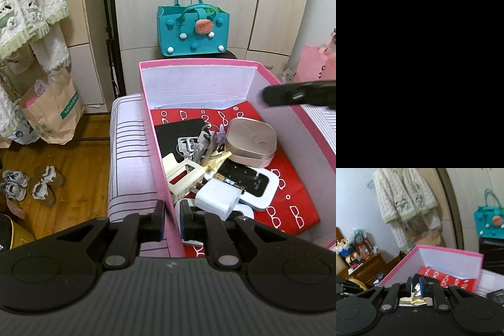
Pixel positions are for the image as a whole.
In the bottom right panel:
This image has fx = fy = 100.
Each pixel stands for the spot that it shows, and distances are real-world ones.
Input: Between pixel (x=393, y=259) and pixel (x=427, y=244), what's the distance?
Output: My estimate is 30.5 inches.
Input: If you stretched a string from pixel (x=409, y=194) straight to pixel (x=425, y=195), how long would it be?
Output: 6.6 inches or so.
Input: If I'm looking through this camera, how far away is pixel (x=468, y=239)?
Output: Looks like 35.7 inches.
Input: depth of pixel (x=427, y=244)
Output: The depth is 41.7 inches.
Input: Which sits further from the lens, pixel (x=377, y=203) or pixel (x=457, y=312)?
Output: Probably pixel (x=377, y=203).
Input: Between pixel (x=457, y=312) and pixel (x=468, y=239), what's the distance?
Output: My estimate is 39.2 inches.
